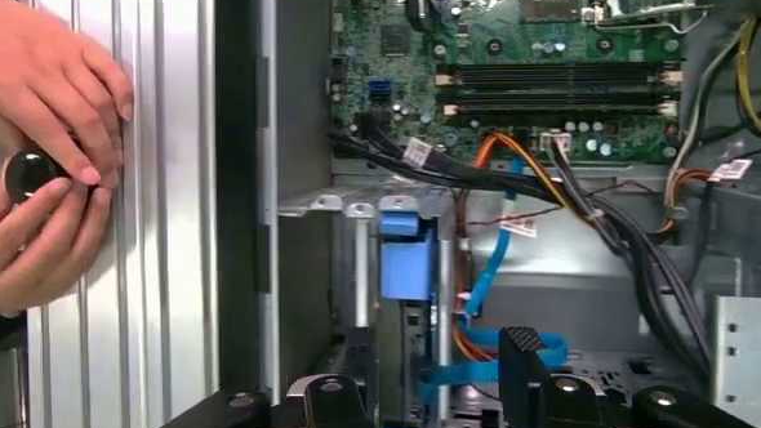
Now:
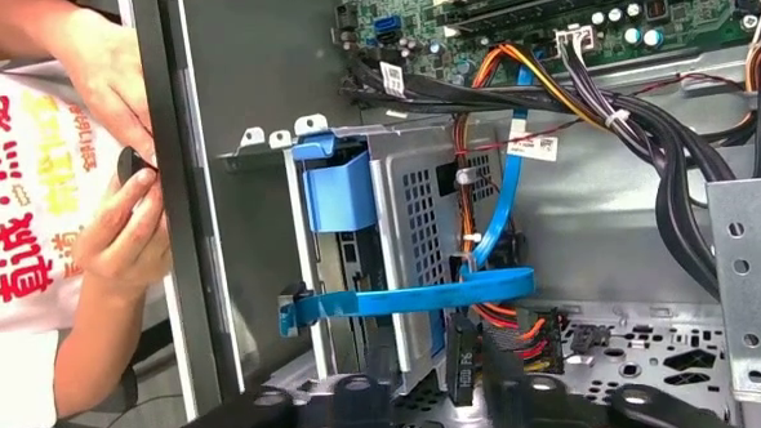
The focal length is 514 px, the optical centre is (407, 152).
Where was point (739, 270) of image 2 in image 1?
[731, 353]
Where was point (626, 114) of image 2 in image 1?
[601, 213]
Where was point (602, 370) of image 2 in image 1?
hidden
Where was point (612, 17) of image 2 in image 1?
[581, 128]
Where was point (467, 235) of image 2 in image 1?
[459, 293]
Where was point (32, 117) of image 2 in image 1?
out of view
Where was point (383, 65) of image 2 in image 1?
[413, 139]
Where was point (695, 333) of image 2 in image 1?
[601, 374]
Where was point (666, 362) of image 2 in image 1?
hidden
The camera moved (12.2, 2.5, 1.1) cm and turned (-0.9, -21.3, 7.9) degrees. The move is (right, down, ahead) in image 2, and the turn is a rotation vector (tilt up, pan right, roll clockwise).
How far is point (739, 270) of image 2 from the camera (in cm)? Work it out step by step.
Same point in image 1: (731, 353)
Lens distortion: small
With the camera's turn undone = (731, 353) rotated by (0.9, 21.3, -7.9) degrees = (1140, 346)
Shift in x = 1140 - 739 = 401 px
Pixels from centre = 1140 - 407 = 733 px
Depth = (focal length * move right - pixels from centre * move ahead) / shift = (514 * 12.2 - 733 * 1.1) / 401 = (6270.8 - 806.3) / 401 = 5464.5 / 401 = 13.6 cm
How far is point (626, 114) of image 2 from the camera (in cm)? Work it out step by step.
Same point in image 1: (601, 213)
Lens distortion: small
With the camera's turn undone = (601, 213) rotated by (0.9, 21.3, -7.9) degrees = (877, 170)
Shift in x = 877 - 626 = 251 px
Pixels from centre = 877 - 407 = 470 px
Depth = (focal length * move right - pixels from centre * move ahead) / shift = (514 * 12.2 - 470 * 1.1) / 251 = (6270.8 - 517) / 251 = 5753.8 / 251 = 22.9 cm
